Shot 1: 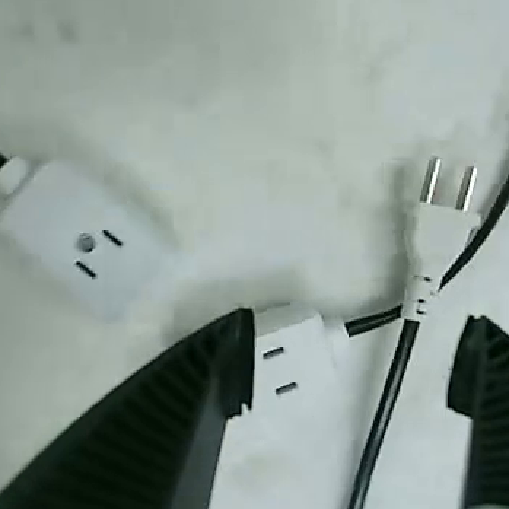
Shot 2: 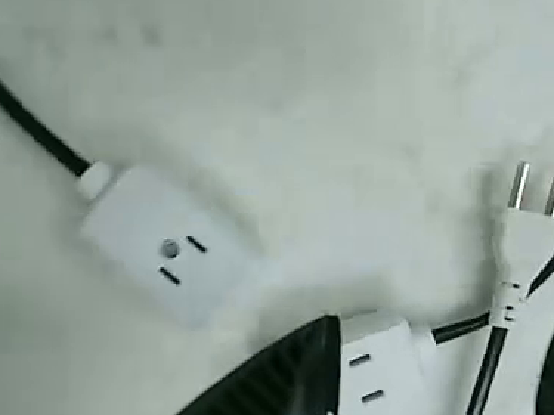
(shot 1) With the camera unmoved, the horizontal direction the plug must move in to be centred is right.
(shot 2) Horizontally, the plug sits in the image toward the left.
